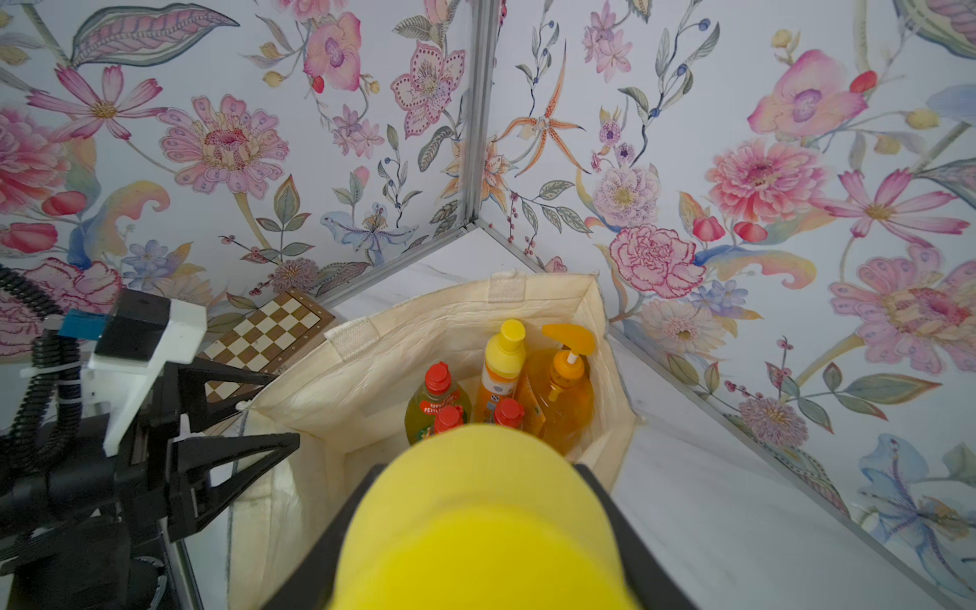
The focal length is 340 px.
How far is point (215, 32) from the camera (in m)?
0.404
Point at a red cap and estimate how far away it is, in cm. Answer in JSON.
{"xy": [510, 412], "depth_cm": 35.6}
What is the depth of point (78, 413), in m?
0.207
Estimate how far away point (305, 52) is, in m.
0.475
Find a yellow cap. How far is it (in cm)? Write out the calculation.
Pixel: (506, 346)
Opposite edges: (505, 322), (505, 377)
Apparent size = 377 - 322 = 55 px
True size ≈ 6.2 cm
Distance = focal length × true size / apparent size = 340 × 6.2 / 55 = 38.3 cm
